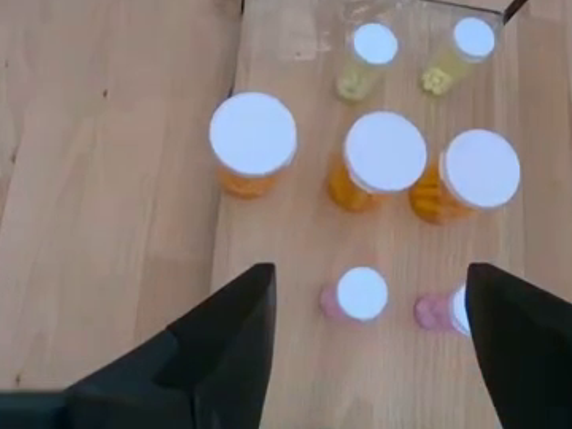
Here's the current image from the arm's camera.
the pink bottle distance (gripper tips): 15.6 centimetres.
